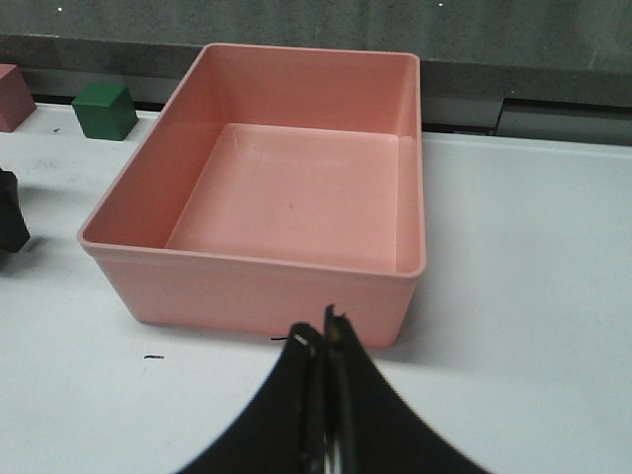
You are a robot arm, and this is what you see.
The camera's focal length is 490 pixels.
Question: Where along the depth axis is the point at 469,249, counting from the camera in mm? Number only.
Answer: 464

Question: Tell me the distance from the viewpoint to the point at 145,74. In mm, please. Number only.
Answer: 600

Question: Please report the distance between the lens and the point at 157,29. In mm, please. Number only.
Answer: 595

Question: Please report the distance between the lens and the point at 331,417. In mm, please. Number only.
Answer: 94

Question: Find the distance between the point at 119,418 and the camera. In mm, please. Number only.
Answer: 349

